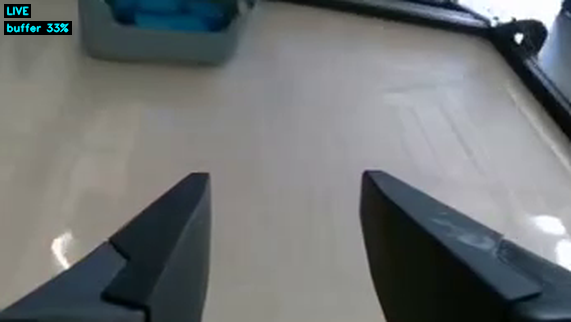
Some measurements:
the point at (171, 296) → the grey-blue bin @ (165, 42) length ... 40.2 cm
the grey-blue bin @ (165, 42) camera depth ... 44.5 cm
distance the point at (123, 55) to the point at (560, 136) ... 42.2 cm
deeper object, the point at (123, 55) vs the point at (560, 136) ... the point at (560, 136)
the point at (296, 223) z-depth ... 36.8 cm
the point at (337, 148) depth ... 43.9 cm
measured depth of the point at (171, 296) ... 7.0 cm
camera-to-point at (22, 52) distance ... 42.7 cm
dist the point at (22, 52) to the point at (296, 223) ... 26.6 cm
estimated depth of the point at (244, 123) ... 43.2 cm
